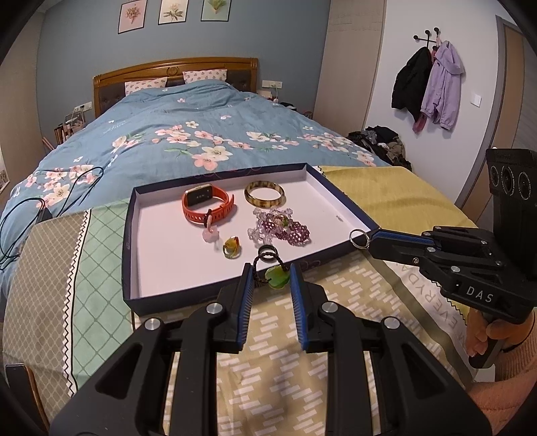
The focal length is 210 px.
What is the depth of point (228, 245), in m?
0.224
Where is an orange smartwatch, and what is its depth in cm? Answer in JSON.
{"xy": [204, 193], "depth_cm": 28.5}
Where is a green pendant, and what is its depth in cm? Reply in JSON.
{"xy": [278, 277], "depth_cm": 12.5}
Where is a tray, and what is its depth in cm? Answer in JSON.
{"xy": [170, 270], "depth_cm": 19.9}
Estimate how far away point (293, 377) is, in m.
0.131
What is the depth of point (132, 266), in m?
0.180
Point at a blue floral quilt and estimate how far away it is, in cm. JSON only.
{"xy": [204, 126], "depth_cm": 83.0}
